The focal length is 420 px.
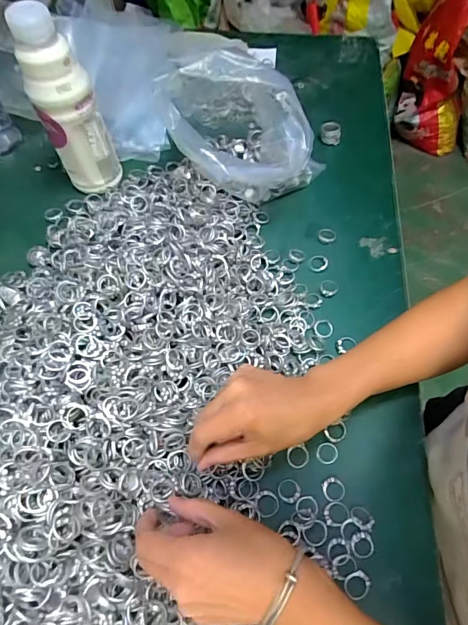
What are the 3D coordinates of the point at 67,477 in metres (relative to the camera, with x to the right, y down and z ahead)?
(-0.130, 0.130, 0.331)

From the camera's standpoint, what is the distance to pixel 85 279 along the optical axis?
439 mm

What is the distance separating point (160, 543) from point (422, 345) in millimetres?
271

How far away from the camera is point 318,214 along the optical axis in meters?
0.55

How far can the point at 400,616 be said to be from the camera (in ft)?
1.01

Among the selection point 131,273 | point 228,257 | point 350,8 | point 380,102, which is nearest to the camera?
point 131,273

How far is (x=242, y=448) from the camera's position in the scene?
1.072 ft

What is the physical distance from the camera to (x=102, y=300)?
1.404 ft

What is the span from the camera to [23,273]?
1.697 feet

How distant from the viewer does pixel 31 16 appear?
0.44m

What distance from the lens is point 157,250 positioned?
45.5cm

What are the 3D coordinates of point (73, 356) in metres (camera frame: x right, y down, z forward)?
(-0.144, 0.042, 0.395)

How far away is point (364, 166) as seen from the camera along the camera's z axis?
597 millimetres

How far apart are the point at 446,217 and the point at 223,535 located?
5.292ft

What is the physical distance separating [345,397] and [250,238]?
26.1 centimetres

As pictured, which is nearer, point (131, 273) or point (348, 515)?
point (348, 515)

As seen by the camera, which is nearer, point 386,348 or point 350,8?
point 386,348

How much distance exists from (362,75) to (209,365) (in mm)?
574

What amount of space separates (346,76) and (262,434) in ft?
2.10

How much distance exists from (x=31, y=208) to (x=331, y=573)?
0.55 metres

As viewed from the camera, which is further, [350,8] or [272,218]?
[350,8]

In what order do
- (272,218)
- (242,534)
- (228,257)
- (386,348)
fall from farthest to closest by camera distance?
(272,218) > (228,257) > (386,348) > (242,534)

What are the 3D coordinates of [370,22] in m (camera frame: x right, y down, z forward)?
(0.445, -0.927, 1.398)
